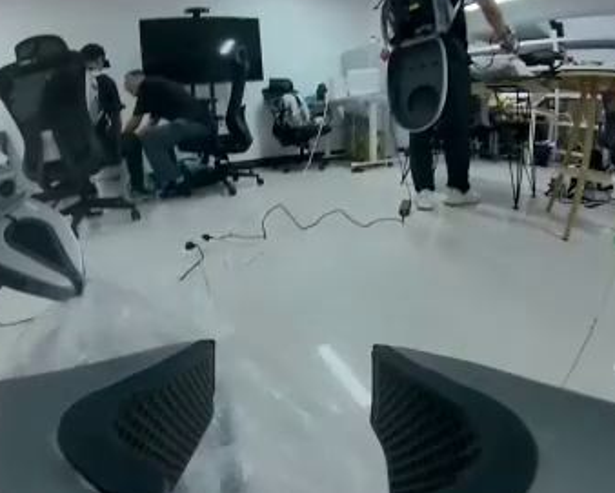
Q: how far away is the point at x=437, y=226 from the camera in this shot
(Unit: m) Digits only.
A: 1.218
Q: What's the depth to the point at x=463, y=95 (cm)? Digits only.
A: 116.9
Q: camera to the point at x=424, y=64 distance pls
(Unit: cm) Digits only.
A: 112.0
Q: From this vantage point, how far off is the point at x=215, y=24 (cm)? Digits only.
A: 211.3
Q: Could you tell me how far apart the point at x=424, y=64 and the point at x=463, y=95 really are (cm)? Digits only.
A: 25.3
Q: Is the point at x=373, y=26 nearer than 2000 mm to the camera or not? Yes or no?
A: No.
